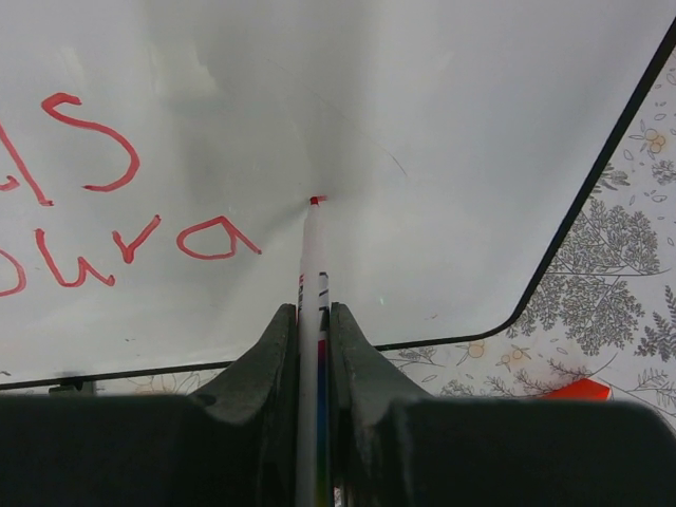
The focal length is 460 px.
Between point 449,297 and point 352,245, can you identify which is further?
point 449,297

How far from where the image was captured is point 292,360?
0.331 ft

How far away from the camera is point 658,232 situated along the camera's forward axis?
0.333 meters

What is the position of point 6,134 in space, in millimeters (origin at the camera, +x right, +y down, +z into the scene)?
(-109, -39, 144)

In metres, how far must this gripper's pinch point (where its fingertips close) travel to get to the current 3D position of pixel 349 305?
0.094

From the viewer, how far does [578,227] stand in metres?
0.324

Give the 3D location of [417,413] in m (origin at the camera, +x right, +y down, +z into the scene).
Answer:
(0.006, 0.013, 0.036)

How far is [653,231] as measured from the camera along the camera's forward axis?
0.332 meters

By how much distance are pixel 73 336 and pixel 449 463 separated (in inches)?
9.59

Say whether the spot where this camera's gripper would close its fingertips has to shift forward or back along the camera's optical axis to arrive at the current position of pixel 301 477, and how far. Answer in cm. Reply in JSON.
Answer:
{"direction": "back", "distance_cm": 5.8}

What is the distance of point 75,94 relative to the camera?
0.138 m

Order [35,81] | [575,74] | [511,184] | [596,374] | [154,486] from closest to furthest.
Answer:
[154,486] → [35,81] → [575,74] → [511,184] → [596,374]

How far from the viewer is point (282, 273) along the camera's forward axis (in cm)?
21.4

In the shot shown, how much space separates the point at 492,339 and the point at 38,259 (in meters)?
0.272

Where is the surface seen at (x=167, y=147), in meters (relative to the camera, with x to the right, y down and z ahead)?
(-0.059, -0.037, 0.156)

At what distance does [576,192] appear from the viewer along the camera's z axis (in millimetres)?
205

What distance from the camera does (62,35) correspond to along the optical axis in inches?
4.92

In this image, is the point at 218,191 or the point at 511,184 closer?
the point at 218,191

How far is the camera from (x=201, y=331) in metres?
0.239

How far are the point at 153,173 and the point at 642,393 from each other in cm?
35.5

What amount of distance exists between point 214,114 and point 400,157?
7.0 cm

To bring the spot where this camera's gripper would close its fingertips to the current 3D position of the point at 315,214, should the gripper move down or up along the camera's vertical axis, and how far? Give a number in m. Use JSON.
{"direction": "up", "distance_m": 0.035}

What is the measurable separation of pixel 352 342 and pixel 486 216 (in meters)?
0.123

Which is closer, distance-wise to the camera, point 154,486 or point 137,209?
point 154,486

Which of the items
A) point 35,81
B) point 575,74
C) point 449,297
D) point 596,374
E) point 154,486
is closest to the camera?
point 154,486

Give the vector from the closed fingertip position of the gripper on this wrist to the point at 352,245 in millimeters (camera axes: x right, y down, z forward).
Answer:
(14, -24, 58)

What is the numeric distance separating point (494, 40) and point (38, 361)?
26.3 cm
